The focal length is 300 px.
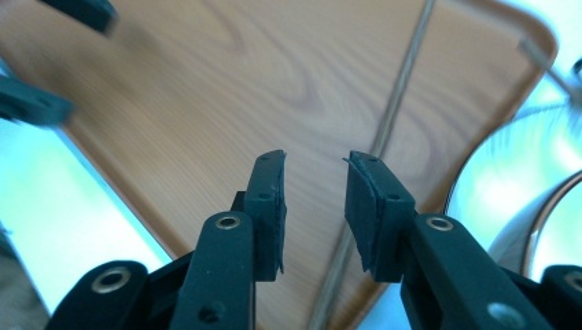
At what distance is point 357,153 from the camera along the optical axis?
0.104 meters

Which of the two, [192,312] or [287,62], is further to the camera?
[287,62]

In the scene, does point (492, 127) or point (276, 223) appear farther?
point (492, 127)

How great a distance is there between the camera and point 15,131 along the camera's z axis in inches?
7.88

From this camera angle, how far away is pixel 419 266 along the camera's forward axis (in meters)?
0.067

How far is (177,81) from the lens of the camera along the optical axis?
20.8cm

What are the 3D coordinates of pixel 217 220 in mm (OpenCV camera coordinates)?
(-17, 13, 71)

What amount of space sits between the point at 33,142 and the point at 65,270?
3.67 inches

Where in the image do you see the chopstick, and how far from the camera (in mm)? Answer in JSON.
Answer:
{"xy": [398, 96], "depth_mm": 190}

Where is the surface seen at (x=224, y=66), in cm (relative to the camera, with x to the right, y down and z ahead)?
(-4.7, -6.9, 21.1)

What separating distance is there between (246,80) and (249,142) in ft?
0.160

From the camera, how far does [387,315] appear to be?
0.142 metres

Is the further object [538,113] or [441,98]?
[441,98]

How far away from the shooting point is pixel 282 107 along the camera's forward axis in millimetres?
193

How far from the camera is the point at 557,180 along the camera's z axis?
0.154 meters

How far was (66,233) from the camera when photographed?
0.555 ft

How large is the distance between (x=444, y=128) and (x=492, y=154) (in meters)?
0.036

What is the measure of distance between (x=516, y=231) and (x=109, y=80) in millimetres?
248
